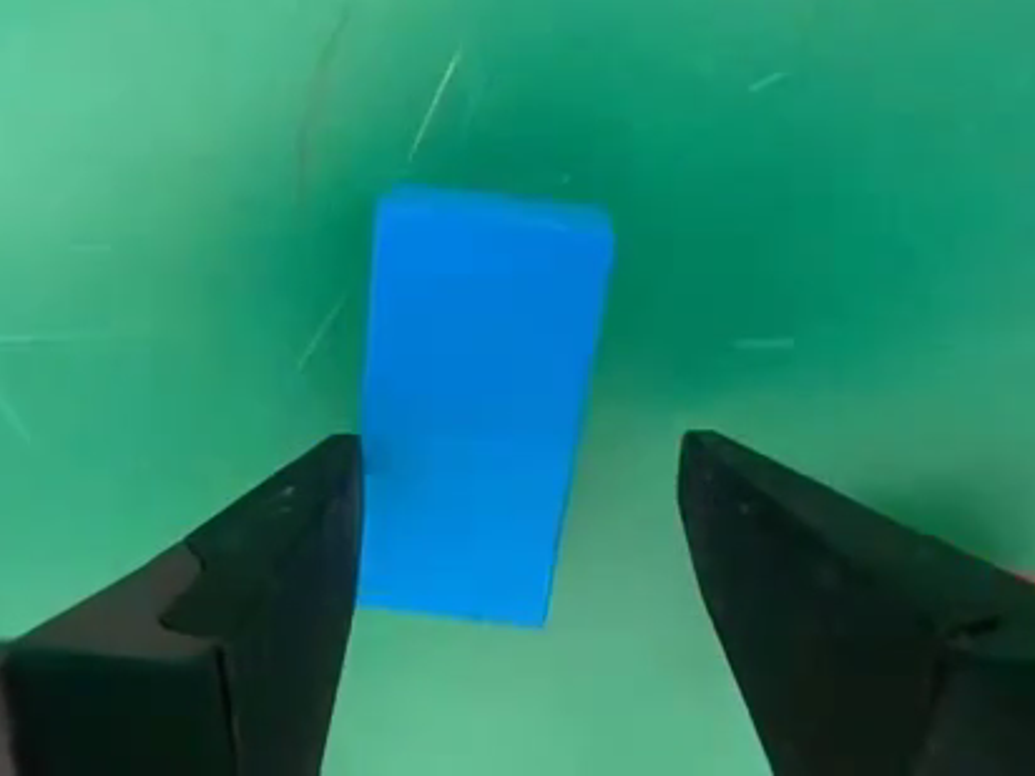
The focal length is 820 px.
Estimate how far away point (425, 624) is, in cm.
13.9
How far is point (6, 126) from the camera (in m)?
0.105
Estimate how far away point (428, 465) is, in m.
0.105
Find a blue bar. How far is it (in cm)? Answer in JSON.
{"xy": [483, 438], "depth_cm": 10.3}
